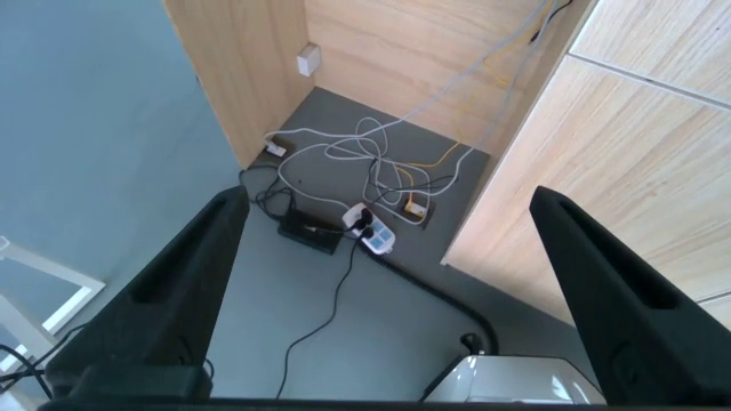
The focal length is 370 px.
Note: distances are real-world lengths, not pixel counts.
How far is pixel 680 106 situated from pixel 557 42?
194 millimetres

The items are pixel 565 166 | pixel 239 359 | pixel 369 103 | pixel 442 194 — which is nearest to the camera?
pixel 565 166

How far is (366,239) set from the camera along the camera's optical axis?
1.07 meters

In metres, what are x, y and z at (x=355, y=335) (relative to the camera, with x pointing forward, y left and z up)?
(0.969, 0.026, -0.323)

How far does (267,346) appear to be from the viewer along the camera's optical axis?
943 millimetres

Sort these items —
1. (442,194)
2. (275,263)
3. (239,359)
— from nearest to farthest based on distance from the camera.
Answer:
(239,359) → (275,263) → (442,194)

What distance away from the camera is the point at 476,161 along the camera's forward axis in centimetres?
121.4

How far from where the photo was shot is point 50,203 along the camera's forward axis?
3.508 ft

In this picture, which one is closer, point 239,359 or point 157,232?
point 239,359

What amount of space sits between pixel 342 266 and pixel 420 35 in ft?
2.15

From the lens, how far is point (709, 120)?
434 millimetres

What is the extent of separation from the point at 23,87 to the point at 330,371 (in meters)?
1.39

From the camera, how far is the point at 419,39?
3.305 ft

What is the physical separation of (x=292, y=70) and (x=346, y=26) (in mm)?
215

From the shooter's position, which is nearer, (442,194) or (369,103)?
(442,194)

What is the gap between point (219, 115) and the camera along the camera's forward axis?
38.43 inches

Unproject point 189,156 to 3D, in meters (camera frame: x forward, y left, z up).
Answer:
(1.175, 0.552, 0.163)

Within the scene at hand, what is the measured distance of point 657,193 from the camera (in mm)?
545

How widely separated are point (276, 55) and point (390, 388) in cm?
94.7

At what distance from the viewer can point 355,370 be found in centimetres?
93.0

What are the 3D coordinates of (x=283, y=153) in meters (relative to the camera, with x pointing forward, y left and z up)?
(1.189, 0.258, 0.176)

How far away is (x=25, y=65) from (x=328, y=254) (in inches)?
50.57
